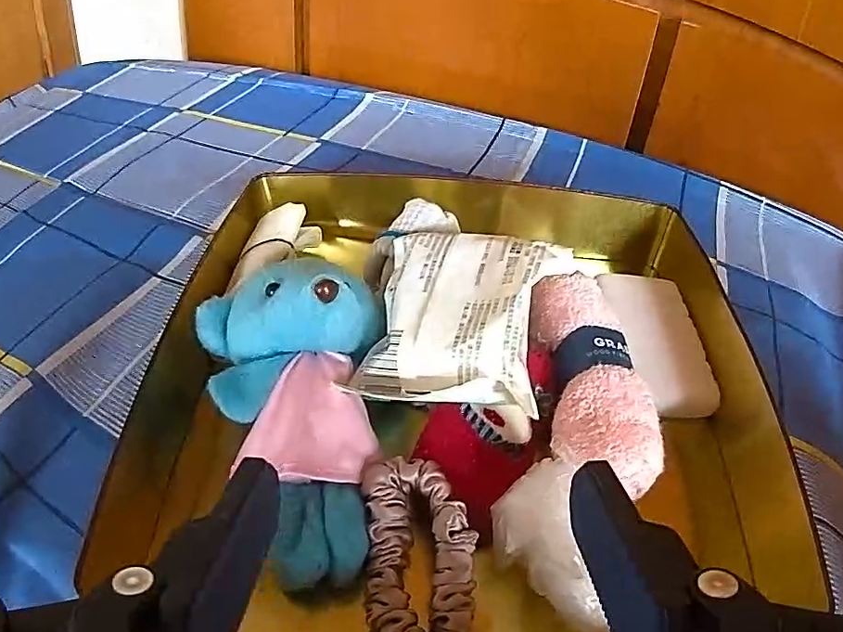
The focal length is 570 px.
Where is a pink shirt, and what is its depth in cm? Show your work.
Pixel: (312, 429)
Edges: (304, 479), (309, 353)
Apparent span = √((309 - 304)² + (479 - 353)²) = 126 px
True span ≈ 5.1 cm
Depth = focal length × true span / apparent span = 570 × 5.1 / 126 = 23.1 cm
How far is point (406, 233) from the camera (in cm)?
28.2
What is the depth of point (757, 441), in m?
0.23
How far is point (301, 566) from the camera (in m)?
0.18
